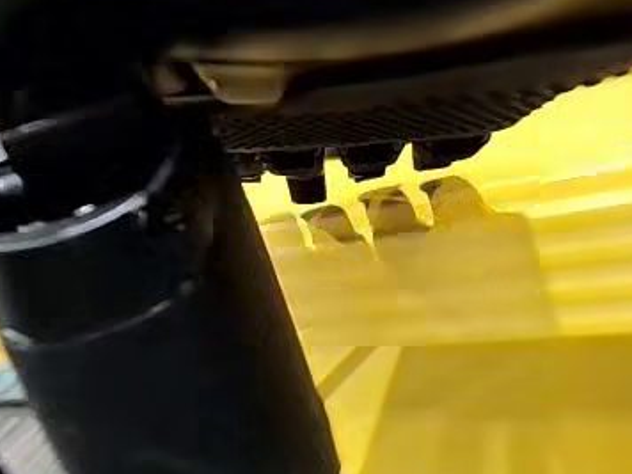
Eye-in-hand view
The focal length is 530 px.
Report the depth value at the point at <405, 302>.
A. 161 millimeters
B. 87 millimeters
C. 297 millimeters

A.

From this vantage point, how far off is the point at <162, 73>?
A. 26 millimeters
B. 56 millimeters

B.

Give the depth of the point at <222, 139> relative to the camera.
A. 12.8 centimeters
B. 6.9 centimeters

B.

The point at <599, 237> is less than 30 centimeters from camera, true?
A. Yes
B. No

A.

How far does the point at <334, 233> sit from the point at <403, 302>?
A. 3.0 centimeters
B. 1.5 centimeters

A.

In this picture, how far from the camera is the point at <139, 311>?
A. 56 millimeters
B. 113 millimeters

A.

